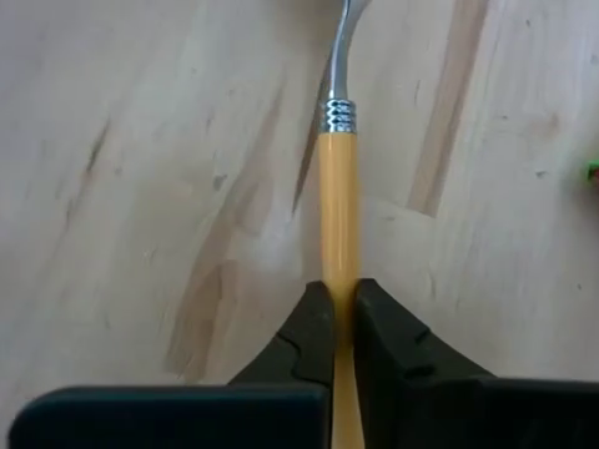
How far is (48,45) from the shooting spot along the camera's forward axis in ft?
0.274

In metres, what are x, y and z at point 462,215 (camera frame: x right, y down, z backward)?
(0.042, -0.002, -0.104)

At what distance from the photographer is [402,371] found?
2.39 inches

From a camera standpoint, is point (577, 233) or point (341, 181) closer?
point (341, 181)

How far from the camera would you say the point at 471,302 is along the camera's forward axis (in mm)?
105

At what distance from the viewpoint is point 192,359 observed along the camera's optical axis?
0.297ft

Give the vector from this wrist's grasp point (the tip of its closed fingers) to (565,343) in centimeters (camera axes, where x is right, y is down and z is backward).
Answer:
(6.5, 1.3, -0.2)

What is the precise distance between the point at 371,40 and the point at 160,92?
0.052 metres

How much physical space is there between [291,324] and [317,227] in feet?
0.086

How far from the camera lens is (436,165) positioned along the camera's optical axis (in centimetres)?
10.2

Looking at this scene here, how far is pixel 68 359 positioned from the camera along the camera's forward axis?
8.5 cm

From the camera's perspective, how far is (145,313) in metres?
0.088

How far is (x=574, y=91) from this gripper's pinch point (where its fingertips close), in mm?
87

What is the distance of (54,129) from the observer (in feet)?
0.276

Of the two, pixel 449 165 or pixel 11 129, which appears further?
pixel 449 165

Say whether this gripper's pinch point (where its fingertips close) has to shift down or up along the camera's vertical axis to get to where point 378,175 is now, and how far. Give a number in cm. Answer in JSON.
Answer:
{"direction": "up", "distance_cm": 3.2}

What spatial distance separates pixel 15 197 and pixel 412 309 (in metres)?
0.093

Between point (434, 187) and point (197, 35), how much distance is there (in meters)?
0.067

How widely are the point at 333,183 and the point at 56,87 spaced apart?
62 mm

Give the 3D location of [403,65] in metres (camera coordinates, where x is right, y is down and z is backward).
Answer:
(0.026, -0.039, -0.100)

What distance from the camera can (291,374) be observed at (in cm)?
6.0

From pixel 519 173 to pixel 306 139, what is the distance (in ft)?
0.193

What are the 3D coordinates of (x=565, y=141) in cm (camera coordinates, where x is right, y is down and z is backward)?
(7.3, -2.3, -11.1)

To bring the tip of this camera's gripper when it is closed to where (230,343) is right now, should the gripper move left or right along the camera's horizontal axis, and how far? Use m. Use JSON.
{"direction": "left", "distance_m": 0.026}

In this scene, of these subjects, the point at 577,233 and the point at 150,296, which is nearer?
the point at 150,296
